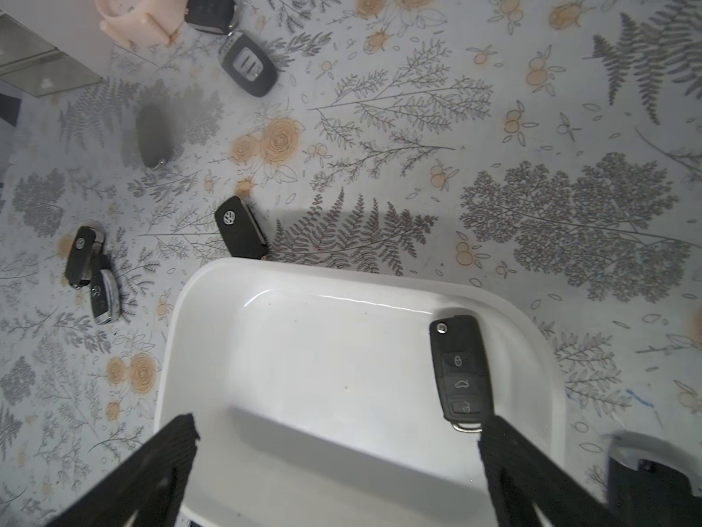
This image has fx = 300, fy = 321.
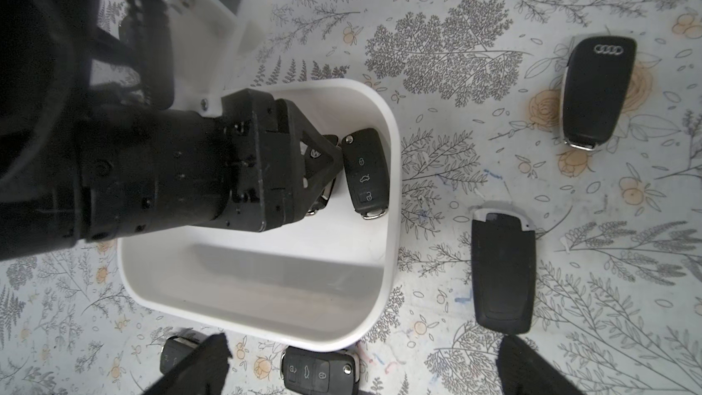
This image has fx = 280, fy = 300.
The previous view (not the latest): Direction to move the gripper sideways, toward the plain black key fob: left.
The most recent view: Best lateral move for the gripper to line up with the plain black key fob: right.
